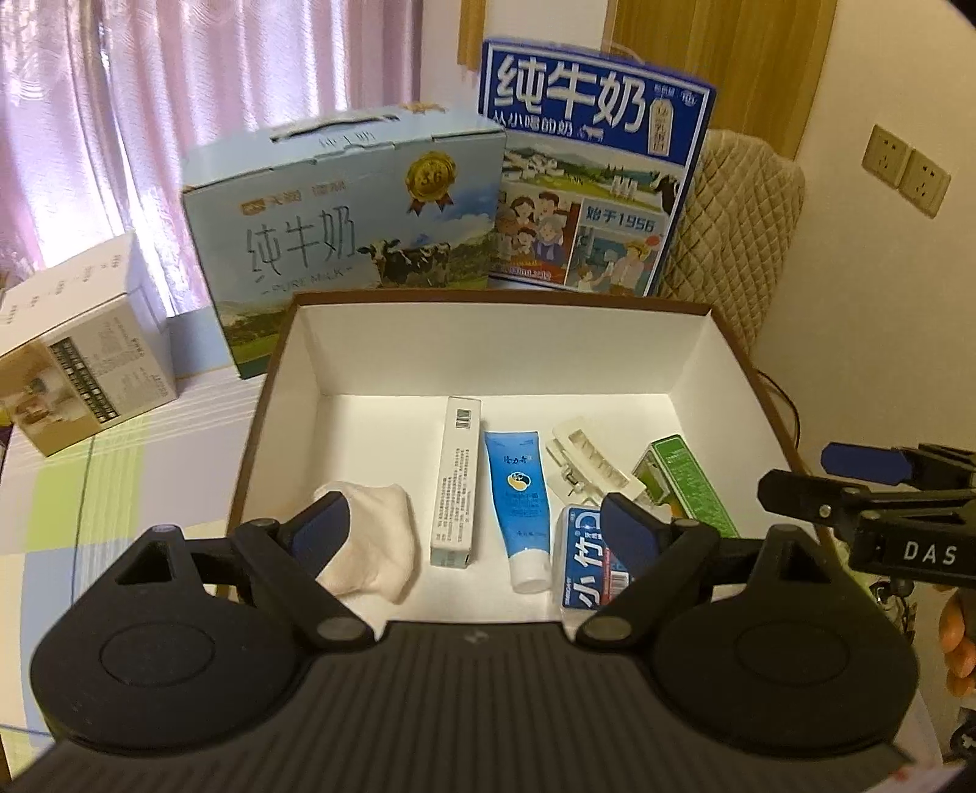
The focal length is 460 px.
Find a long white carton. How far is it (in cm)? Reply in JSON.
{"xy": [455, 482], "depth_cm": 30.7}
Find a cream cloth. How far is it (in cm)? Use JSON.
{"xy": [379, 537], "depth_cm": 28.1}
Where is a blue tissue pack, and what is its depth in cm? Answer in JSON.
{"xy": [586, 568], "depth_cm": 27.7}
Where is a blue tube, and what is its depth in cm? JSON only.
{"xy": [519, 501], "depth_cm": 33.3}
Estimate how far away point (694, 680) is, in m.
0.045
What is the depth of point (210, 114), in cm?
90.4
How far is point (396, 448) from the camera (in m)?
0.368
